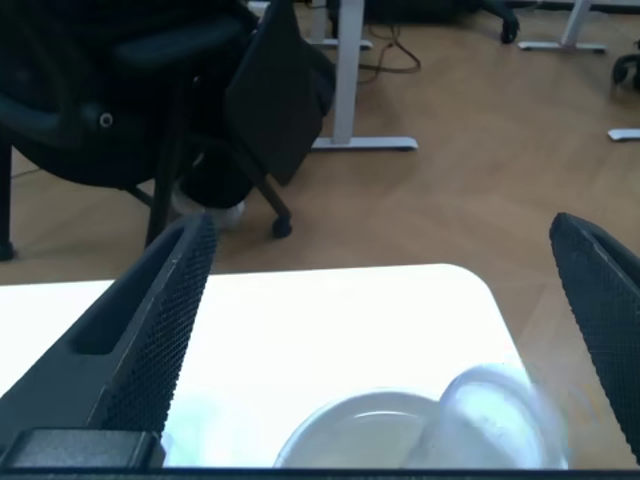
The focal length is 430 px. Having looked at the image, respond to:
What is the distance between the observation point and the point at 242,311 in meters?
0.266

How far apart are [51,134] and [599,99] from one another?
2.242 metres

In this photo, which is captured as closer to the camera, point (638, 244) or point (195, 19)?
point (195, 19)

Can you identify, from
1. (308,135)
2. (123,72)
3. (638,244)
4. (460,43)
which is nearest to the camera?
(123,72)

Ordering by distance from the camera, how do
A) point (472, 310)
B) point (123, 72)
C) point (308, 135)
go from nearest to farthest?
1. point (472, 310)
2. point (123, 72)
3. point (308, 135)

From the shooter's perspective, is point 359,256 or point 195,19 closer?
point 195,19

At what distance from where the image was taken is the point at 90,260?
122.7 cm

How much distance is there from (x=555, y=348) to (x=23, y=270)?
4.591 ft

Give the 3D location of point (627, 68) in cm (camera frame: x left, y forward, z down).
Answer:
(-164.8, 219.2, -92.0)

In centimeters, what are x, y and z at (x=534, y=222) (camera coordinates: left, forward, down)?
(-70.5, 137.2, -5.9)

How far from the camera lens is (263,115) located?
2.731 feet

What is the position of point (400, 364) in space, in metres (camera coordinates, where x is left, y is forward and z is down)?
(-0.046, 0.244, 0.071)

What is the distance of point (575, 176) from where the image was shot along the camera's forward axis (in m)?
1.557

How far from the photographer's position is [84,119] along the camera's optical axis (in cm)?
67.9

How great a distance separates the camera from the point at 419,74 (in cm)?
208.3

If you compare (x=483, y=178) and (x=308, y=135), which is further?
(x=483, y=178)

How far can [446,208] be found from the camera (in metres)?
1.406

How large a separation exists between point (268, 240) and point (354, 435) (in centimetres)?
114.9

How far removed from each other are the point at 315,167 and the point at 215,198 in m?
0.471

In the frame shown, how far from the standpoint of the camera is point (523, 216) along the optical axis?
1392 millimetres

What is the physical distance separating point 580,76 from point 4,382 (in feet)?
8.589

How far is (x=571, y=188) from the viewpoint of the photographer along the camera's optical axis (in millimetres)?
1504

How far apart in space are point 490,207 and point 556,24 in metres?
2.022
